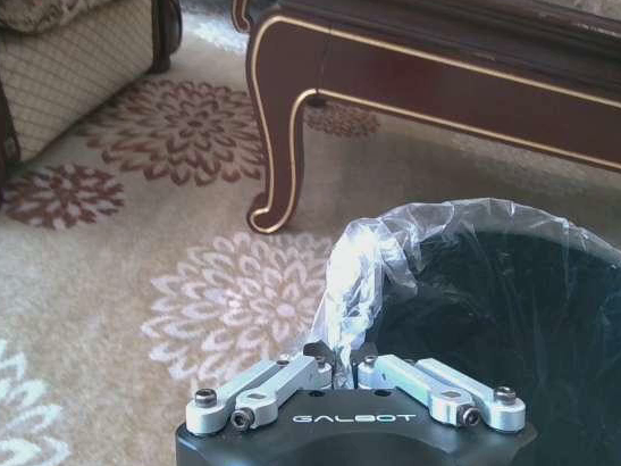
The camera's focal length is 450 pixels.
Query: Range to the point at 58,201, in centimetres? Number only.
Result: 87.1
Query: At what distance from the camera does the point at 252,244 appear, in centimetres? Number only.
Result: 88.1
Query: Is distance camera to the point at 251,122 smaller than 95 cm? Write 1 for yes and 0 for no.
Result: 0
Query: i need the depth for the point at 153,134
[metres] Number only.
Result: 1.131
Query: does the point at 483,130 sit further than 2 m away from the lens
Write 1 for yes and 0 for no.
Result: 0
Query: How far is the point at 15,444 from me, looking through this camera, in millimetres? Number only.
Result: 521
